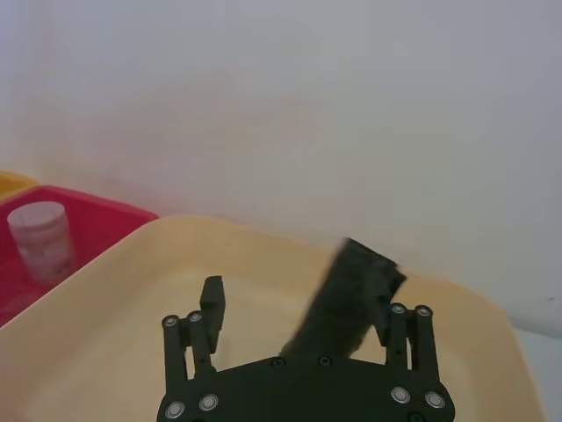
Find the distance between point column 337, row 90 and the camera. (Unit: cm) That's 34.2 cm.
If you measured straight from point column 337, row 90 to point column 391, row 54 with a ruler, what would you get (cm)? About 5.9 cm apart.
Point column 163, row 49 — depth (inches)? That's 15.2 in.
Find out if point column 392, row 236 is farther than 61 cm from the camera No.
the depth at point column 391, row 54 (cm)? 30.7 cm.
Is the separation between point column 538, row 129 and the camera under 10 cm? No.
